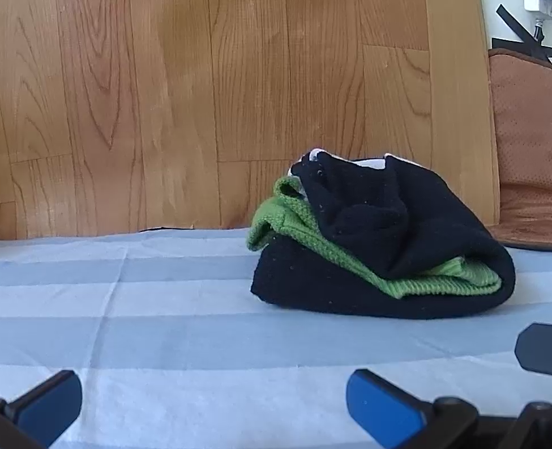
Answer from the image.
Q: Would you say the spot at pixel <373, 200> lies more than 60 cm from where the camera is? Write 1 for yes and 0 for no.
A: 0
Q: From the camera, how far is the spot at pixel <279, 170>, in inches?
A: 18.8 in
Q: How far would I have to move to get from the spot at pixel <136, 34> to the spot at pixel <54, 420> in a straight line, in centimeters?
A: 42.1 cm
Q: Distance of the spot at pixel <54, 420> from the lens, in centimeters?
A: 9.7 cm
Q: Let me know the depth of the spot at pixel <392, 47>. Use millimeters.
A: 452 mm
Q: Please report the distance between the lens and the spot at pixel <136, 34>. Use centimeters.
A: 41.2 cm
